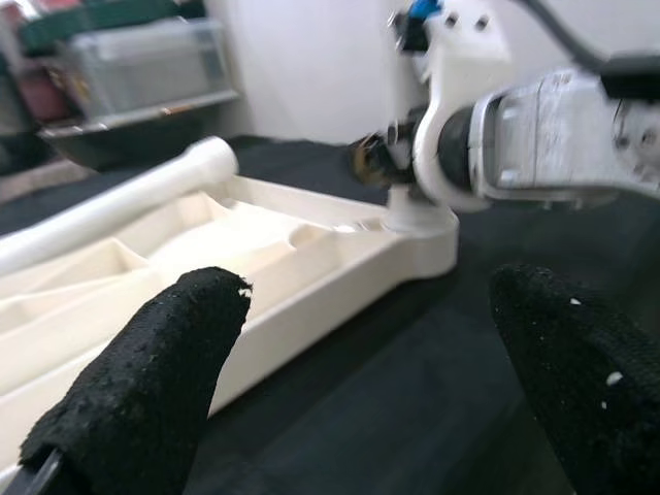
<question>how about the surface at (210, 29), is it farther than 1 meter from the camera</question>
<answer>No.</answer>
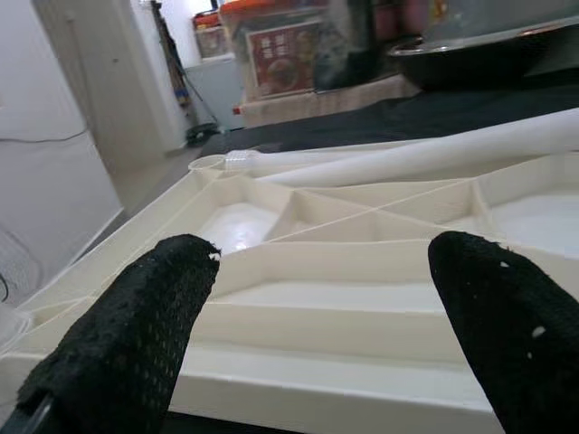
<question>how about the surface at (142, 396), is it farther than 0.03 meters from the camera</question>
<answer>Yes.</answer>
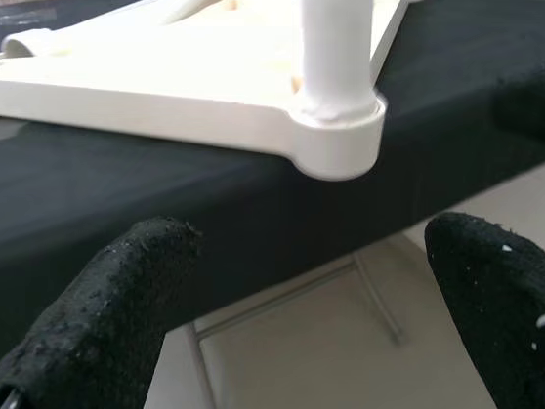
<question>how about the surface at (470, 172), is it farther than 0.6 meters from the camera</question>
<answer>No.</answer>
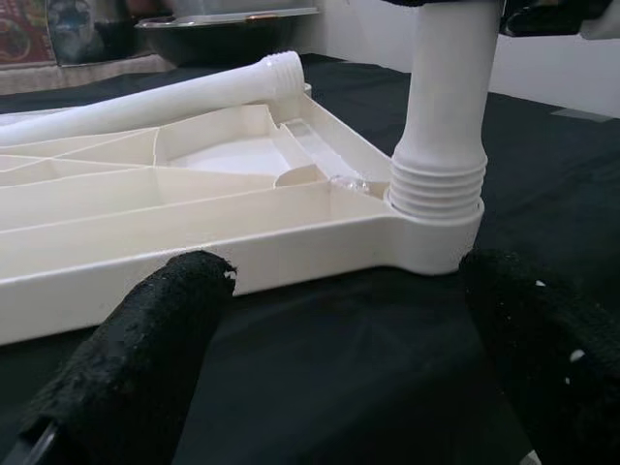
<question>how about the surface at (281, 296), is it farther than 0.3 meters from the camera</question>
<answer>No.</answer>
